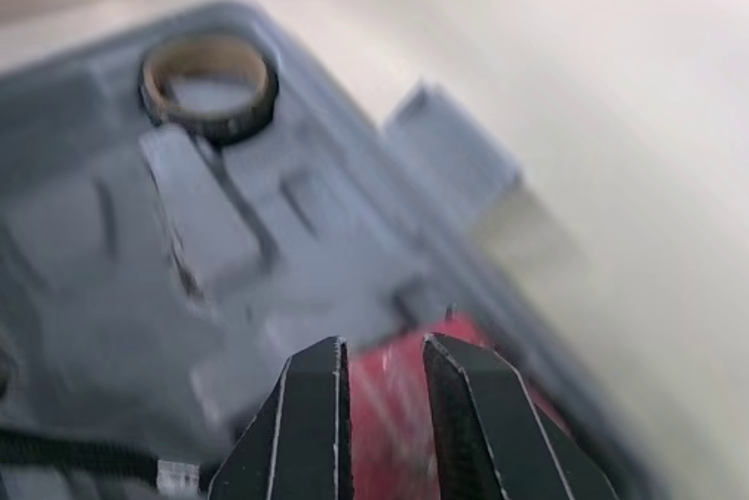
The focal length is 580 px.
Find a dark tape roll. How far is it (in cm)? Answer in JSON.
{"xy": [230, 57], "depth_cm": 18.4}
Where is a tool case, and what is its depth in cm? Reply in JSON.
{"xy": [22, 297], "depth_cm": 14.1}
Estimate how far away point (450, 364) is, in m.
0.080
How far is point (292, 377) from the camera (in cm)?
8.1
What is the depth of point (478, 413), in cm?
6.8
